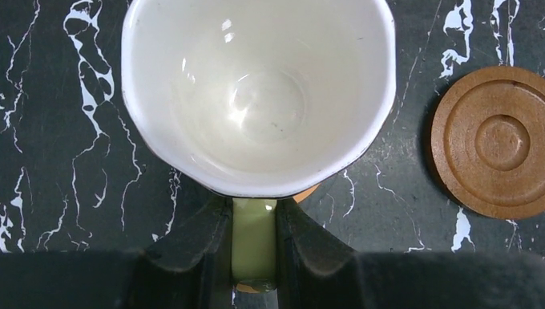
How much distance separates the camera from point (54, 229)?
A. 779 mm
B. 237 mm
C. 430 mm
B

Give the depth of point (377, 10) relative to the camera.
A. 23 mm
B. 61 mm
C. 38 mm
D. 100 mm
D

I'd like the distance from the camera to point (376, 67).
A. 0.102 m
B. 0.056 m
A

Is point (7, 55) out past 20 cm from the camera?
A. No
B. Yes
B

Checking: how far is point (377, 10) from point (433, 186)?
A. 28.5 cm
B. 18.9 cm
B

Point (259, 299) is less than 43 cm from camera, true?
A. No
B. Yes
B

